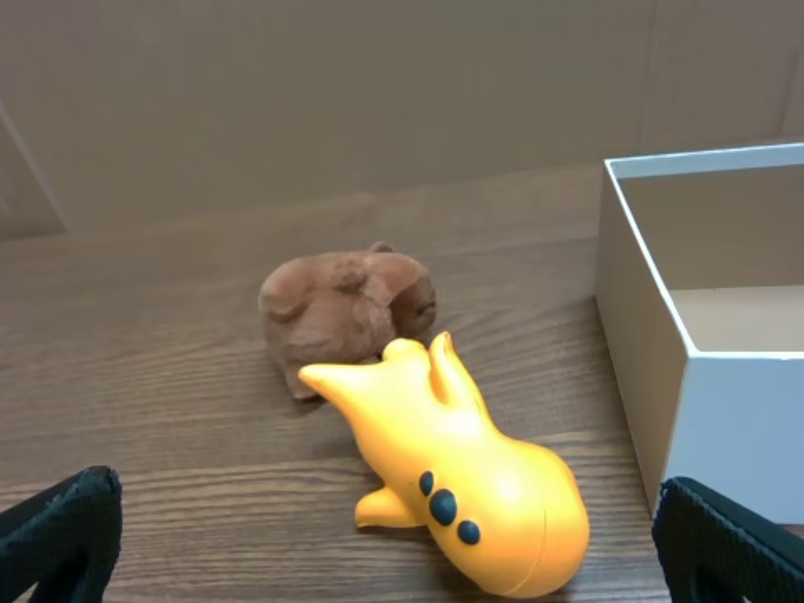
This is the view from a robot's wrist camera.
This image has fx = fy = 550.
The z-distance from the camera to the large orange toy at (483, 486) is 0.204 m.
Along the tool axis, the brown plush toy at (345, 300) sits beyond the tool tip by 0.223 m.
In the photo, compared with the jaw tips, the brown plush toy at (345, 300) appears higher.
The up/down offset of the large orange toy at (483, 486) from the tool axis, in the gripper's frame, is 0.079 m down.
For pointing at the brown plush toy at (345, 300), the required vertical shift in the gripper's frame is down.
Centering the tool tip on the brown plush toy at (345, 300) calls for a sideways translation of 0.028 m left.
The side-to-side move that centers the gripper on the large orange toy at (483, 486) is 0.034 m right.
